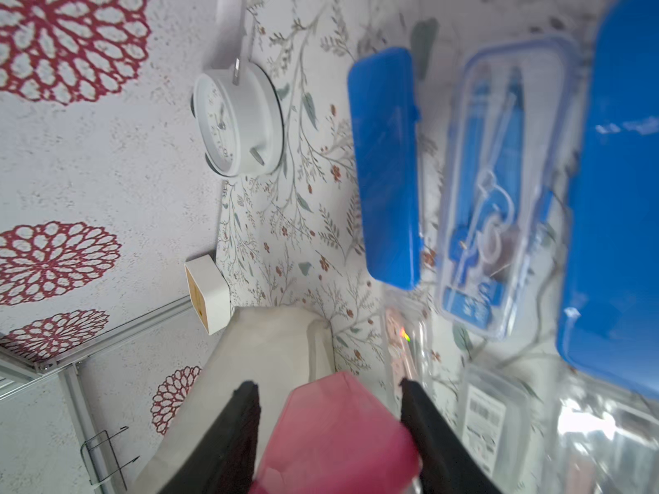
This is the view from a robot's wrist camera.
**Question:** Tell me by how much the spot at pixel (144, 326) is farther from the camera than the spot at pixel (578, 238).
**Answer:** 67.0 centimetres

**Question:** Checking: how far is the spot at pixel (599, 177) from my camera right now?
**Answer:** 11.7 centimetres

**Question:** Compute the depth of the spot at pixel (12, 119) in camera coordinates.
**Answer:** 29.0 centimetres

